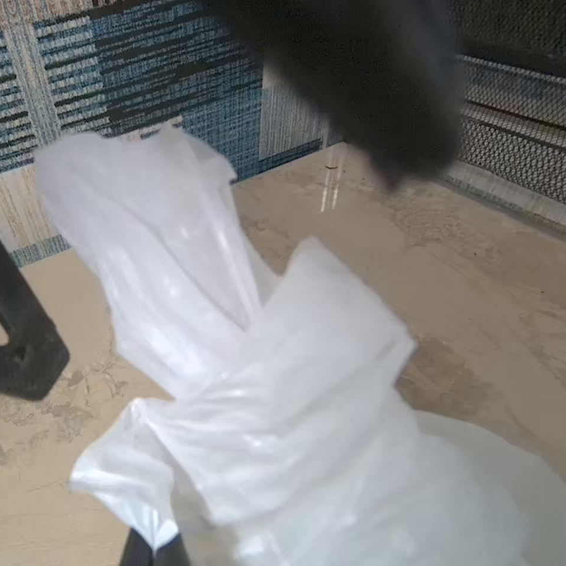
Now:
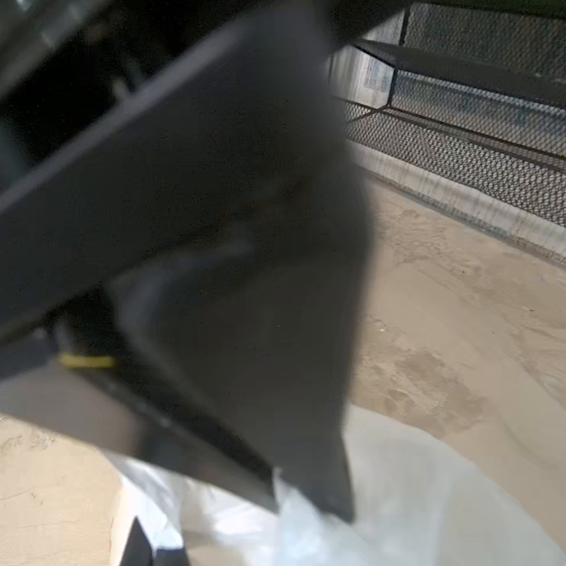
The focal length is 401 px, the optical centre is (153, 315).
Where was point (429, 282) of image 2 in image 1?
[440, 265]
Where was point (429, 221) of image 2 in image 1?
[441, 200]
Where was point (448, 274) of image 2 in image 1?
[459, 256]
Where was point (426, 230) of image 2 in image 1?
[439, 210]
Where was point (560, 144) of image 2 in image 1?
out of view
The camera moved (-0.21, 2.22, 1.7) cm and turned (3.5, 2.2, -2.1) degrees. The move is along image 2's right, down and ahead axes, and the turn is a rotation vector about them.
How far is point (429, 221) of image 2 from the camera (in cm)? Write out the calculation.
In image 1: (441, 200)
Lens distortion: small, but non-square pixels can throw off triangulation
Depth by eye ≈ 54.4 cm
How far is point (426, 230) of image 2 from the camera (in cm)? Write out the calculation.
In image 1: (439, 210)
Lens distortion: small, but non-square pixels can throw off triangulation
Depth by eye ≈ 52.9 cm
